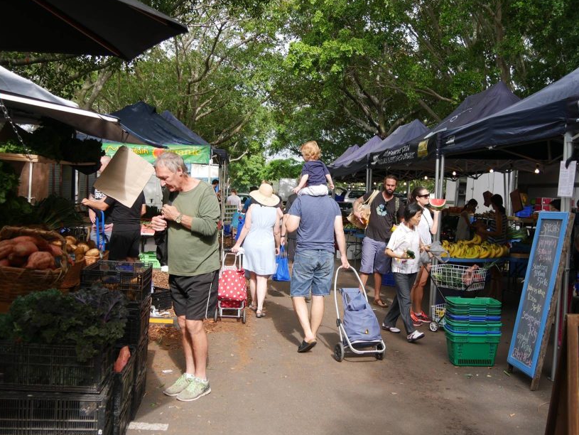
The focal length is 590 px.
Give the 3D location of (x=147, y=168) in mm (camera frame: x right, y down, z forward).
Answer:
(-1538, -527, 6408)

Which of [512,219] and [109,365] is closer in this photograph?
[109,365]

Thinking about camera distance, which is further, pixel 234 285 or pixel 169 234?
pixel 234 285

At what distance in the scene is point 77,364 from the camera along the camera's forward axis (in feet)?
11.7

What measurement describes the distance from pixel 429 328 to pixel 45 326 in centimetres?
612

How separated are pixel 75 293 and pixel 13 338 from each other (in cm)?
47

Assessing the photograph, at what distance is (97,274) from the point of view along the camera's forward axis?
506 centimetres

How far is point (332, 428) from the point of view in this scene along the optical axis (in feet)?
15.6

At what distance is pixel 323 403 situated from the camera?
5329 mm

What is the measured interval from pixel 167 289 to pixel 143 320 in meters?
2.97

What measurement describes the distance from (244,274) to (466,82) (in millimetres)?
14395

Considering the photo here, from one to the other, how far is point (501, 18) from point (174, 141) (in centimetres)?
1247

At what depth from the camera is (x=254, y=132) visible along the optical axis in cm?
4100

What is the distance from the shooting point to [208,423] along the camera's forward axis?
4.74 meters

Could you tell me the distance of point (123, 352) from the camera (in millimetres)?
4201

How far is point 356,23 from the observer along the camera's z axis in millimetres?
23632

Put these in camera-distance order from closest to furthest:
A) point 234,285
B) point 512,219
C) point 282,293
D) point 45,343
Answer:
1. point 45,343
2. point 234,285
3. point 282,293
4. point 512,219

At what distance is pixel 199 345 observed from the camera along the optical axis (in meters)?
5.17

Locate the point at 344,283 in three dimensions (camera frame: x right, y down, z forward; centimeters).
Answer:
(117, 142, 1249)

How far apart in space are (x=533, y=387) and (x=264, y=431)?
114 inches

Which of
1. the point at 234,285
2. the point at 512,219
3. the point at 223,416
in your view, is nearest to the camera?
the point at 223,416

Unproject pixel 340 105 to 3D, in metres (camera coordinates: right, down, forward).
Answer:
(2.88, -6.28, 33.01)

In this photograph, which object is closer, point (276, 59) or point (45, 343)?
point (45, 343)
